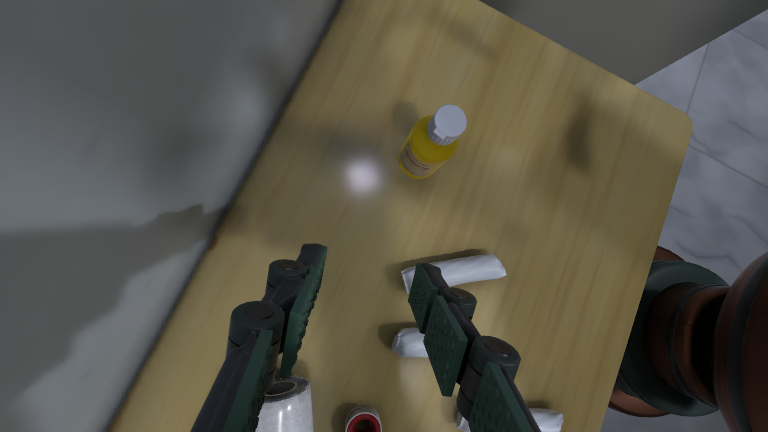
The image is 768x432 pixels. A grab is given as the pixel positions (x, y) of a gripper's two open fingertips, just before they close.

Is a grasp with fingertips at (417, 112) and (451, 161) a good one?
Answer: Yes

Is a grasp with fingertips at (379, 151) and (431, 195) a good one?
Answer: No

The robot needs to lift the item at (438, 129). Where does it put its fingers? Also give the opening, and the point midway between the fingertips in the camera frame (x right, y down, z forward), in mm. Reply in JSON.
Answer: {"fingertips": [[409, 116], [460, 160]], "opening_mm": 56, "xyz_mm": [43, -65, 279]}

